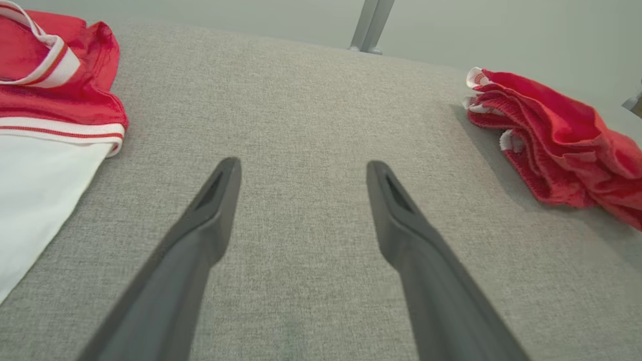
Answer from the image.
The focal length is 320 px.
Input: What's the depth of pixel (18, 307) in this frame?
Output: Roughly 12.9 centimetres from the viewpoint.
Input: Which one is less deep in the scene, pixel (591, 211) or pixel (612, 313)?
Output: That's pixel (612, 313).
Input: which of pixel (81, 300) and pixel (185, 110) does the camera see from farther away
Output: pixel (185, 110)
